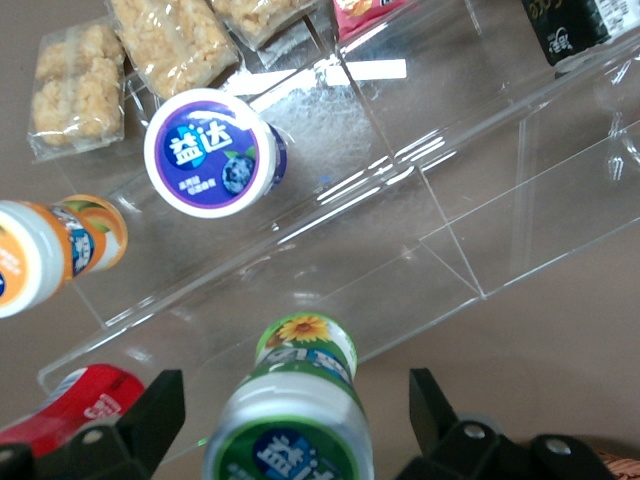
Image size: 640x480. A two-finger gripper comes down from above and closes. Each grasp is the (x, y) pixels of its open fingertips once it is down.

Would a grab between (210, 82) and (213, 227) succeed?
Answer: Yes

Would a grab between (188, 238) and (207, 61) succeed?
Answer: Yes

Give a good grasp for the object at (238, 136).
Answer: [[221, 232], [235, 77]]

